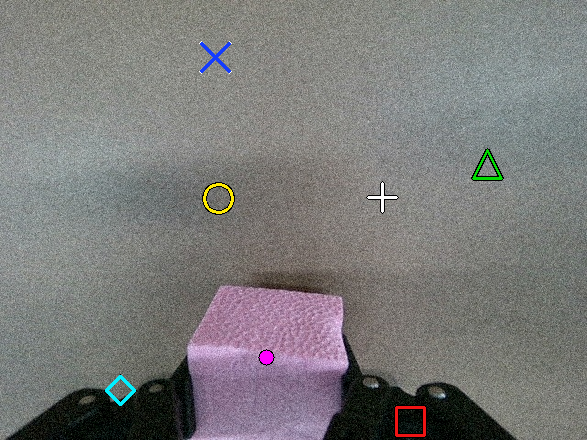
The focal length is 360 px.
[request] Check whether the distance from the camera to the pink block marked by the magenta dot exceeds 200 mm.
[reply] no
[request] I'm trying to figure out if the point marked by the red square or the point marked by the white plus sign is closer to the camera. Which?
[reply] That's the point marked by the red square.
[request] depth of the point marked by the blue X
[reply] Estimated at 174 mm.
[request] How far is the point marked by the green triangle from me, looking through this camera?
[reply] Somewhere near 172 mm.
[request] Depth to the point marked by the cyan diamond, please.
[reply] The depth is 216 mm.
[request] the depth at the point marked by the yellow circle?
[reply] The point marked by the yellow circle sits about 188 mm away.
